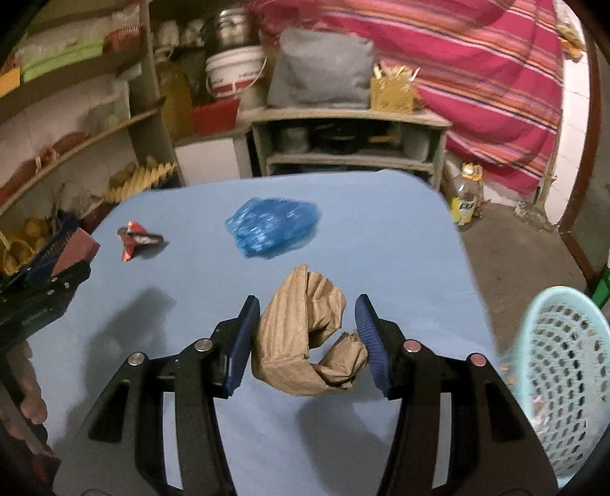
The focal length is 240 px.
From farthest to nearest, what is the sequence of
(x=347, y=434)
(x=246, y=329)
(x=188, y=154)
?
(x=188, y=154) → (x=347, y=434) → (x=246, y=329)

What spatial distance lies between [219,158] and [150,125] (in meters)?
0.376

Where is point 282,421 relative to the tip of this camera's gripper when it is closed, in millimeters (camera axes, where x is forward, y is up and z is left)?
(13, -99, 18)

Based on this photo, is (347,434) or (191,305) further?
(191,305)

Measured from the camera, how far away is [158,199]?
17.99 inches

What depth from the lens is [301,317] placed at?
90 millimetres

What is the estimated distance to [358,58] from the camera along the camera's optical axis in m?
0.656

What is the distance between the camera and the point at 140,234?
29.2cm

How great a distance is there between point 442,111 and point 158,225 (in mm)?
1274

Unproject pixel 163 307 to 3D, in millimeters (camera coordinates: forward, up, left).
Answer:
(233, -76, 165)

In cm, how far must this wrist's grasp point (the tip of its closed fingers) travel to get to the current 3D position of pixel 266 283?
13.0

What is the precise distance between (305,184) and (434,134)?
645 mm

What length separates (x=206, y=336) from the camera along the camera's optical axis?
0.204 metres

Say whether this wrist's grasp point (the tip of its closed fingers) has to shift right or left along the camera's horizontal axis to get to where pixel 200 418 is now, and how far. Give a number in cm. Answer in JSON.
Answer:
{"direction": "left", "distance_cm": 2.6}

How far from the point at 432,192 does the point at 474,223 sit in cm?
97.7

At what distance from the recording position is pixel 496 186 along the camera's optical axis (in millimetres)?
1077

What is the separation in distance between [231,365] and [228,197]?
37.8cm

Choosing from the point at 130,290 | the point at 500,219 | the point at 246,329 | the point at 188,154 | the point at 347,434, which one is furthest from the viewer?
the point at 500,219

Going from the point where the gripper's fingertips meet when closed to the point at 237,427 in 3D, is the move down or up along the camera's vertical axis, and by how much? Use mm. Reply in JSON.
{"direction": "down", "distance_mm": 108}

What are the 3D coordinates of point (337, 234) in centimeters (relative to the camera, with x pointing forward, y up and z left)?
(30.3, 1.2, -4.3)

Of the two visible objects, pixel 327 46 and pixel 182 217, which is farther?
pixel 327 46

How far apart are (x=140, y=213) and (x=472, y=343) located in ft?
1.956

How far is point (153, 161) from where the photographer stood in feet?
2.691

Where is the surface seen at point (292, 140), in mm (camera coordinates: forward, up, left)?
(946, 441, 53)

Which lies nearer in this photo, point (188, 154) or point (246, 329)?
point (246, 329)

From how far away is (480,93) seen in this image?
2.508 ft

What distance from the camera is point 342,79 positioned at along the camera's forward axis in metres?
0.723
